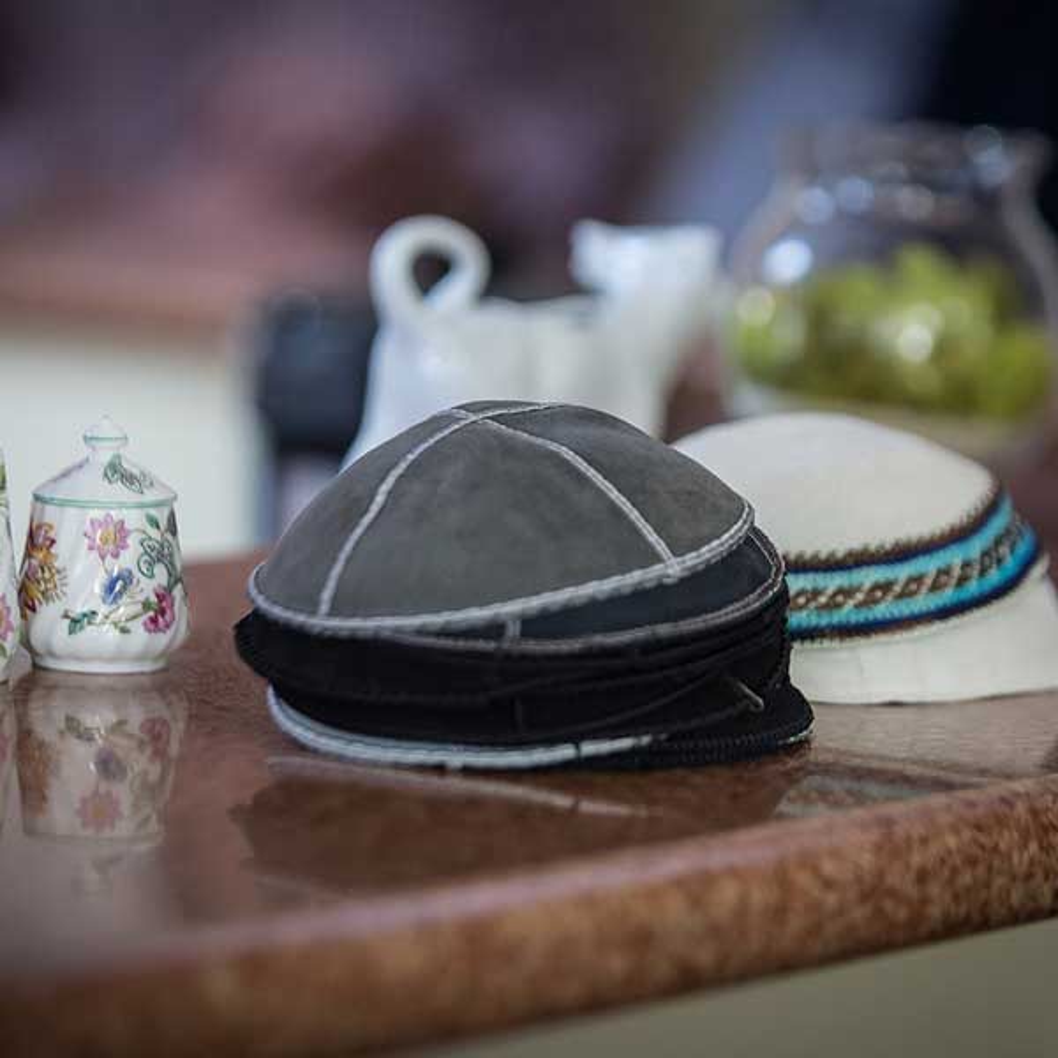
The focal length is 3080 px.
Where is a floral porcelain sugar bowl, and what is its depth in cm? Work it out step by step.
Location: (103, 565)
Edge pixels: (103, 670), (104, 418)
Span in pixels = sqrt((104 - 103)^2 + (670 - 418)^2) = 252 px
True span ≈ 8.8 cm
Distance = focal length * true span / span in pixels = 3080 * 8.8 / 252 = 107.6 cm
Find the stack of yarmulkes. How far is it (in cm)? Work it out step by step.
Location: (528, 603)
Edge pixels: (253, 593), (782, 614)
Span in pixels = sqrt((782 - 253)^2 + (614 - 593)^2) = 529 px
True span ≈ 16.5 cm
Distance = focal length * true span / span in pixels = 3080 * 16.5 / 529 = 96.1 cm
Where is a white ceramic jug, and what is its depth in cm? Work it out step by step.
Location: (542, 334)
Edge pixels: (372, 348), (715, 302)
Span in pixels = sqrt((715 - 372)^2 + (348 - 302)^2) = 346 px
True span ≈ 16.8 cm
Distance = focal length * true span / span in pixels = 3080 * 16.8 / 346 = 149.5 cm
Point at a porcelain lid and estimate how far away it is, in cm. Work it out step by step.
Location: (104, 476)
Edge pixels: (37, 485), (175, 492)
Span in pixels = sqrt((175 - 37)^2 + (492 - 485)^2) = 138 px
True span ≈ 4.9 cm
Distance = focal length * true span / span in pixels = 3080 * 4.9 / 138 = 109.4 cm
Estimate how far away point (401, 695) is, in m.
0.946
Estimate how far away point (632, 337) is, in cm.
160.3
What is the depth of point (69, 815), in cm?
91.2
